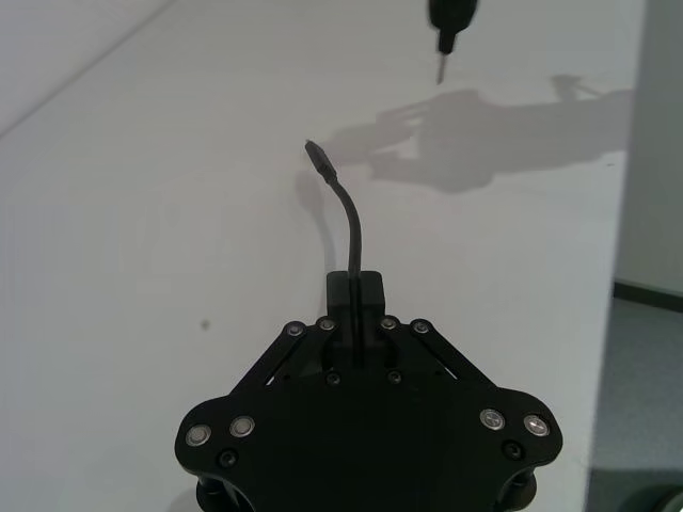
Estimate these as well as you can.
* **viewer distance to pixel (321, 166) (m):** 0.280
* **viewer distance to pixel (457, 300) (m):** 0.208
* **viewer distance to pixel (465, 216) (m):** 0.241
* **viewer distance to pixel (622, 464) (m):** 0.775
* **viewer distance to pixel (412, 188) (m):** 0.263
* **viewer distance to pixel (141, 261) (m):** 0.256
